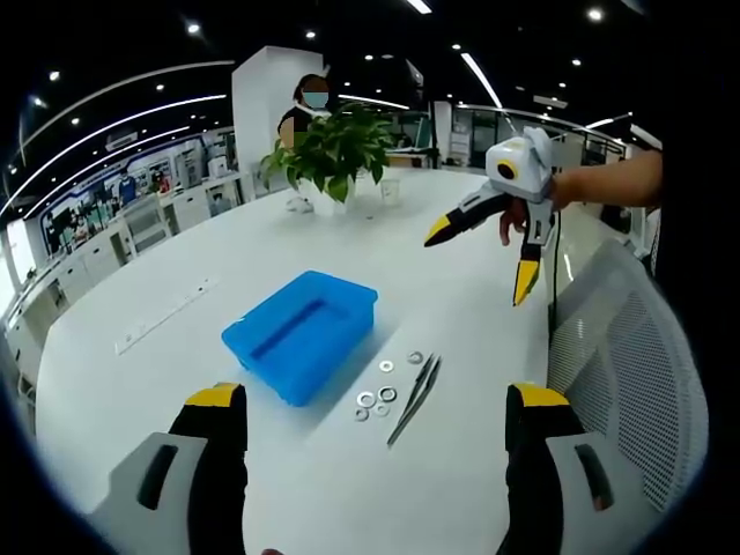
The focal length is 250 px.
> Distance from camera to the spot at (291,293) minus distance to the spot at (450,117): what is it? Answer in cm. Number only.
-443.1
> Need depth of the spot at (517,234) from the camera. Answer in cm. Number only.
59.6
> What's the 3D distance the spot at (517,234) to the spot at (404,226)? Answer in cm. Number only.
32.4
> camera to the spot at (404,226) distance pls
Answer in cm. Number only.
63.4
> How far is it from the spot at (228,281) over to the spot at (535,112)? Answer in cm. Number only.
640.8
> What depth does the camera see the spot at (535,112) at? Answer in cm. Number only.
371.8
